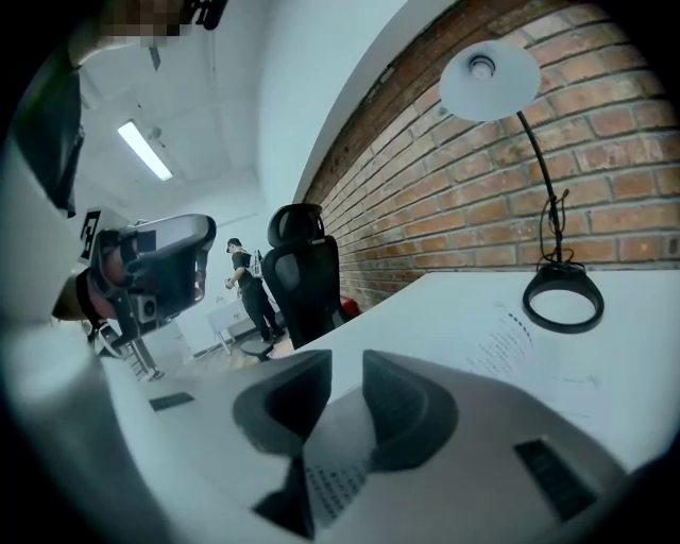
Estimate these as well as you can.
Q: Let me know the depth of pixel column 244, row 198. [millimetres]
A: Close to 2892 millimetres.
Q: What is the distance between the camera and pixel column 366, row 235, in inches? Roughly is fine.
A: 32 inches or so.
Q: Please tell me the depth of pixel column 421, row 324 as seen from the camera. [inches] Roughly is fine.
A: Looks like 11 inches.
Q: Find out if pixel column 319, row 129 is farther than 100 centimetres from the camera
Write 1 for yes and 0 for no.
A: 0
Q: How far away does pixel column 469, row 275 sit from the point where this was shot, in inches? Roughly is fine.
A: Maybe 15 inches.
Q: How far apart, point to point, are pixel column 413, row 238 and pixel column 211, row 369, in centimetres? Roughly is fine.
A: Looks like 342 centimetres.
